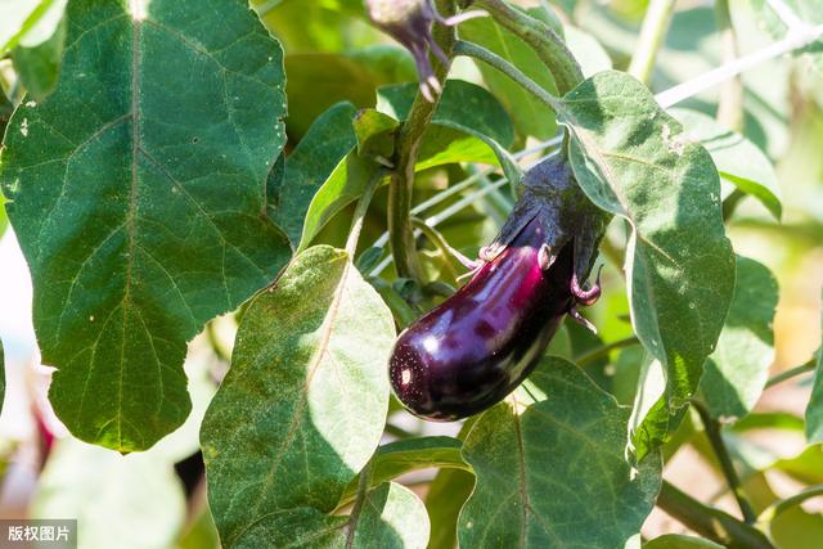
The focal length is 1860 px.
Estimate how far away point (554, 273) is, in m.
0.804
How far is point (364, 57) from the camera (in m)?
1.203
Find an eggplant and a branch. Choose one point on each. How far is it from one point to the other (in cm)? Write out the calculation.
Eggplant: pixel (503, 305), depth ~ 79.3 cm
Branch: pixel (507, 71), depth ~ 80.6 cm
Difference across the image ~ 10.1 cm
Depth difference = 80.6 - 79.3 = 1.3 cm
Total distance = sqrt(difference across the image**2 + depth difference**2) = sqrt(10.1**2 + 1.3**2) = 10.2 cm
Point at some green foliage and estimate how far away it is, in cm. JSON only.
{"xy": [661, 226], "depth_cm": 79.2}
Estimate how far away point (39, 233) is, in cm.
81.8
